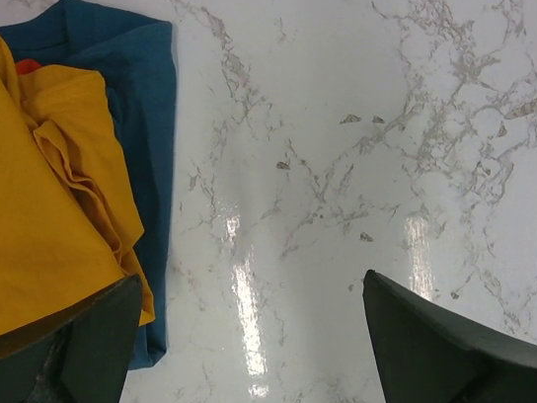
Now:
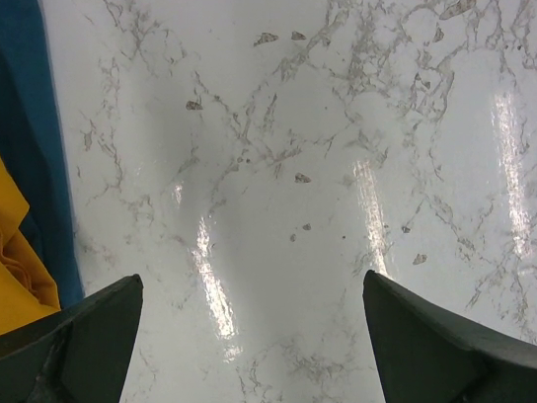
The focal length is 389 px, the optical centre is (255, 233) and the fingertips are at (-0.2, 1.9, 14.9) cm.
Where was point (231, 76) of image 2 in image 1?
[317, 146]
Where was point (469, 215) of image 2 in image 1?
[517, 291]
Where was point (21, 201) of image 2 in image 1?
[139, 225]
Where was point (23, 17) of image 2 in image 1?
[163, 85]
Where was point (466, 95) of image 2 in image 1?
[523, 184]
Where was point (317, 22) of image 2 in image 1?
[395, 110]
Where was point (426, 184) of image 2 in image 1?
[478, 258]
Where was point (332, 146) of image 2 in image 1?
[396, 214]
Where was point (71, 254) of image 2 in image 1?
[163, 273]
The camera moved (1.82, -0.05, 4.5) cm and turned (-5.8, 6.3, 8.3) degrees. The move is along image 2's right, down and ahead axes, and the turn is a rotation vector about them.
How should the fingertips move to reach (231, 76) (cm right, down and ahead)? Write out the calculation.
In image 1: (317, 146)
Lens distortion: small
With the camera's turn undone = (317, 146) rotated by (5.8, -6.3, -8.3) degrees = (259, 100)
Disparity in x = 259 - 231 = 28 px
Pixels from centre = 259 - 255 = 4 px
Depth = (focal length · move right - pixels from centre · move ahead) / disparity = (389 · 1.82 - 4 · 4.5) / 28 = (707.98 - 18) / 28 = 689.98 / 28 = 24.6 cm
Right of the camera = (x - centre x) · depth / focal length = (231 - 255) · 24.6 / 389 = -1.5 cm
Down from the camera = (y - centre y) · depth / focal length = (76 - 233) · 24.6 / 389 = -9.9 cm
Offset = (right, down, depth) - fingertips = (-1.5, -9.9, 24.6) - (-0.2, 1.9, 14.9) = (-1.3, -11.8, 9.7) cm
Between the fingers? no
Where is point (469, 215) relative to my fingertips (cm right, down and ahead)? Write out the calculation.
In image 1: (517, 291)
Lens distortion: small
With the camera's turn undone = (517, 291) rotated by (5.8, -6.3, -8.3) degrees = (460, 216)
Disparity in x = 460 - 469 = -9 px, too small to triangulate
Estimated depth ≈ 27.2 cm
Right of the camera ≈ 15.2 cm
Down from the camera ≈ -1.3 cm
Offset = (right, down, depth) - fingertips = (15.2, -1.3, 27.2) - (-0.2, 1.9, 14.9) = (15.4, -3.2, 12.3) cm
Between the fingers? no
